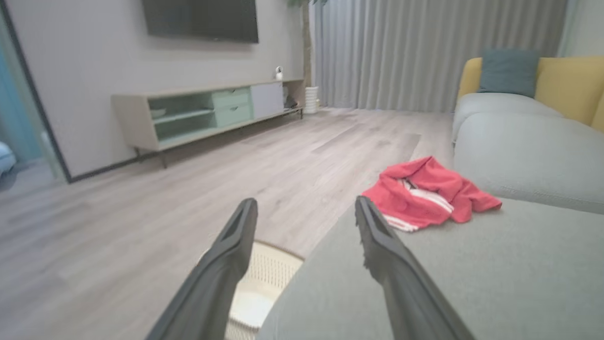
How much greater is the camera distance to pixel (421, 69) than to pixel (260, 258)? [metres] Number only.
2.62
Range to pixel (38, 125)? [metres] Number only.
1.45
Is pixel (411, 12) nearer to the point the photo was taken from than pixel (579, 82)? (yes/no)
no
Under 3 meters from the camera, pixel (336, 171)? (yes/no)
yes
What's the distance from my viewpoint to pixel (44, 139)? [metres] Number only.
1.49
